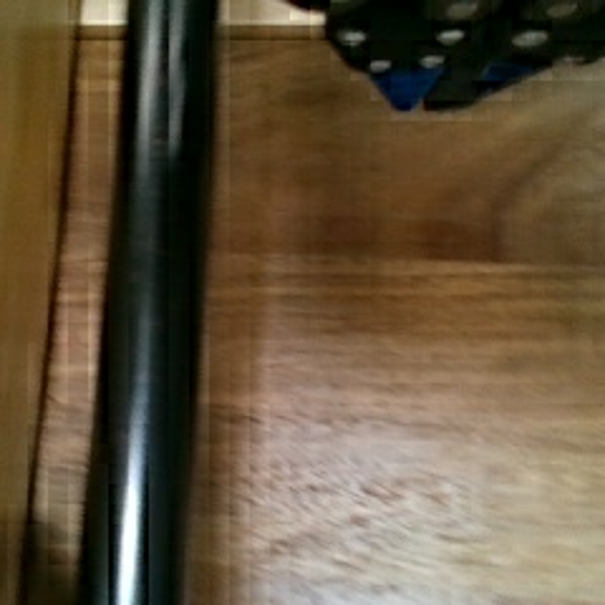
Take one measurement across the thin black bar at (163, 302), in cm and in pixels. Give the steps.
Actual span ≈ 1.9 cm
Opposite edges: (107, 299), (200, 305)
Apparent span = √((200 − 107)² + (305 − 299)²) = 93 px
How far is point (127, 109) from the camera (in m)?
0.167
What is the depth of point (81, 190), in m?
0.238
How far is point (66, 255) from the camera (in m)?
0.234
